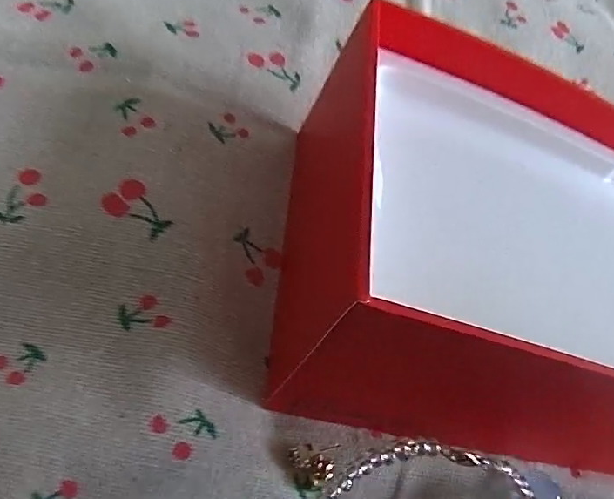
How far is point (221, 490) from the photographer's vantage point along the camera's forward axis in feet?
0.442

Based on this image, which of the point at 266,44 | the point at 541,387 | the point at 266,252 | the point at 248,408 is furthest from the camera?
the point at 266,44

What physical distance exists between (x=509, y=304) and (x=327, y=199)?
0.050 metres

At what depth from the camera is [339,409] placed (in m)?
0.145

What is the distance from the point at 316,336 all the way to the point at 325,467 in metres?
0.040

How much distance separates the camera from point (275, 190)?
18.3 cm

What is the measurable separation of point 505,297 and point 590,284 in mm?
33

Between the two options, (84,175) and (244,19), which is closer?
(84,175)

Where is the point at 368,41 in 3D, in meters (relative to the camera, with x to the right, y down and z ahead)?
(0.014, -0.051, 0.148)

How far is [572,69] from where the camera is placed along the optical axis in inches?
10.58

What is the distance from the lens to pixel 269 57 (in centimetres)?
20.9

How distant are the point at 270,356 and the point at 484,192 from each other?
2.75 inches

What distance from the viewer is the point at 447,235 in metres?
0.151

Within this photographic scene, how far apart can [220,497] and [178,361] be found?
33 mm

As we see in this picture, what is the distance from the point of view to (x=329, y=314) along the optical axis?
0.120 m

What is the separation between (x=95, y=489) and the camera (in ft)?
0.412

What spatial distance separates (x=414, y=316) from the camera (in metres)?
0.110

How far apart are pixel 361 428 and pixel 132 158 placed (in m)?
0.094

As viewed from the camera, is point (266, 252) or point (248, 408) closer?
point (248, 408)

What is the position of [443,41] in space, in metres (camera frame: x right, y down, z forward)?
(0.036, -0.058, 0.166)

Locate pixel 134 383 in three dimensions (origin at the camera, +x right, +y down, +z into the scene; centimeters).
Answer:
(-3.9, 3.0, 14.0)

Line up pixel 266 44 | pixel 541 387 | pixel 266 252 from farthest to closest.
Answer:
1. pixel 266 44
2. pixel 266 252
3. pixel 541 387

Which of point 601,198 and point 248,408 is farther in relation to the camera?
point 601,198
